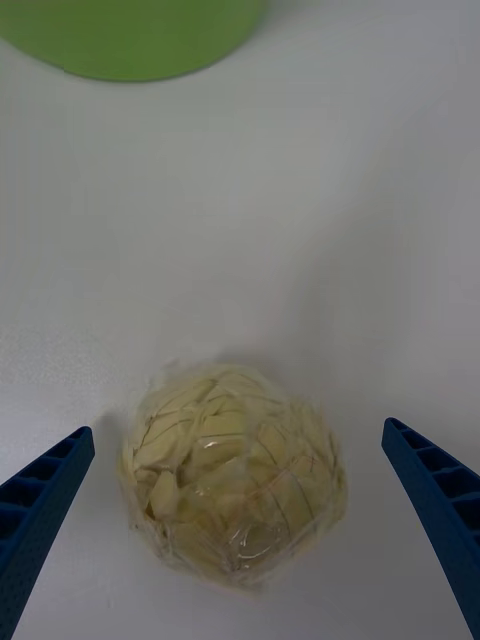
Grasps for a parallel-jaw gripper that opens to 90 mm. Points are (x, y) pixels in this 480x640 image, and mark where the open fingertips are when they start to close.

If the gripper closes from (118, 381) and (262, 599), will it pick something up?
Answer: Yes

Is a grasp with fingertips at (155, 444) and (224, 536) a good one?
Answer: No

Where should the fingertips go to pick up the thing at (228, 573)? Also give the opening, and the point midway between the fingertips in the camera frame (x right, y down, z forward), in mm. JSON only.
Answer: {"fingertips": [[100, 530], [335, 405]], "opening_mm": 84, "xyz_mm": [-4, 45, 125]}

